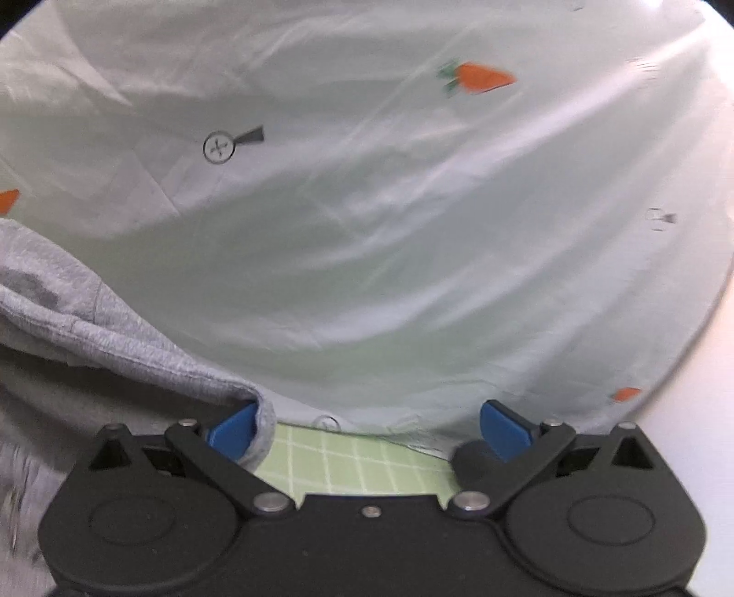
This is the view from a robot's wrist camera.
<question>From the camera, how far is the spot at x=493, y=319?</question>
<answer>12.5 inches.</answer>
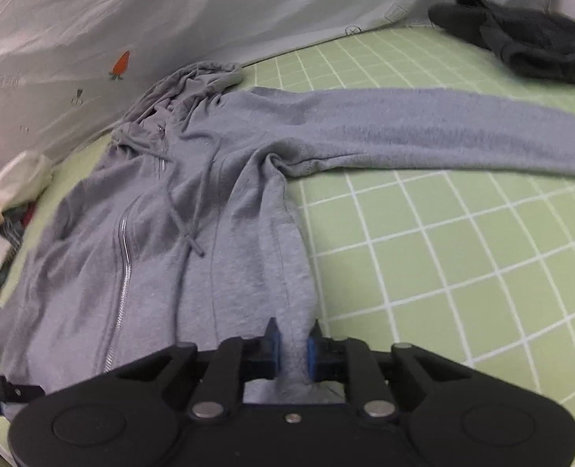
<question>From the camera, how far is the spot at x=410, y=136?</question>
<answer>9.0 inches.</answer>
